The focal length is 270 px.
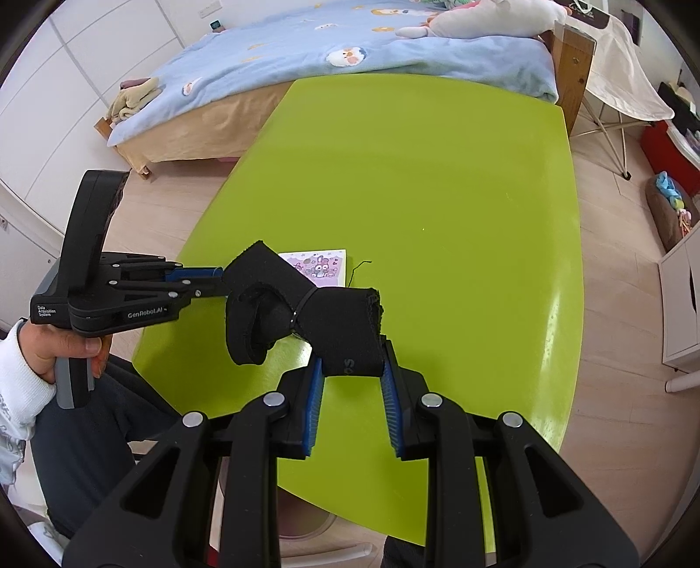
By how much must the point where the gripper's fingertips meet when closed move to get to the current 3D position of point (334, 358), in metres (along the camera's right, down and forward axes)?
(-0.007, -0.007, -0.026)

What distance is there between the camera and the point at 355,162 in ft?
0.932

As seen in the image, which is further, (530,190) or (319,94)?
(319,94)

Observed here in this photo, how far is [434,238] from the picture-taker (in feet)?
0.743

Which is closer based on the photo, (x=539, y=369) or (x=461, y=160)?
(x=539, y=369)

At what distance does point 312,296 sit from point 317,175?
22.1 cm

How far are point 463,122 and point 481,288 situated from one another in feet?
0.755

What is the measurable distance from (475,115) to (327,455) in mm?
419

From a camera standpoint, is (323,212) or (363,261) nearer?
(363,261)

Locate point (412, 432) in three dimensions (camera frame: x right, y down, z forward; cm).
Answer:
(1.8, 4.3, 6.8)

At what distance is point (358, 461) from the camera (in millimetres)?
166

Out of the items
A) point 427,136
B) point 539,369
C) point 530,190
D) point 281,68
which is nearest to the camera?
point 539,369

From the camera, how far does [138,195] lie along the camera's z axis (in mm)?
1176

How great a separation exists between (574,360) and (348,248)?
0.229 meters

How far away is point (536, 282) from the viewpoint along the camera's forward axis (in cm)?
19.2

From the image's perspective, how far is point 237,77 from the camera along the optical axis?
1.605 ft

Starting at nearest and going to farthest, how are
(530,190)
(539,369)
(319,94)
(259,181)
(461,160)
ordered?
(539,369), (530,190), (461,160), (259,181), (319,94)

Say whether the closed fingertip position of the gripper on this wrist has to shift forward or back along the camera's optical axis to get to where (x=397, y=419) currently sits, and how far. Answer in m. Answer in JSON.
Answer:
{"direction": "back", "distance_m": 0.055}

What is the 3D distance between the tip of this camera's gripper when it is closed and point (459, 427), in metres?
0.073

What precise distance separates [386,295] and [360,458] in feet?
0.425

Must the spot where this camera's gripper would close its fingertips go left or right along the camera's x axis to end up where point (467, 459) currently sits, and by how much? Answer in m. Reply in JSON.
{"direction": "right", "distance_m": 0.028}

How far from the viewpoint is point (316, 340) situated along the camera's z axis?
104mm

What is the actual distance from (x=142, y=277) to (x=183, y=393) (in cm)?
12.0

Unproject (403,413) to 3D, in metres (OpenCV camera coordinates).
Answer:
(0.016, 0.039, 0.074)

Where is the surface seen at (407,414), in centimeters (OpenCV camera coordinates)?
(1.7, 4.0, 7.4)

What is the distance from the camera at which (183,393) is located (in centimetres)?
21.4

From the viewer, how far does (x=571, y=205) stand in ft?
0.695
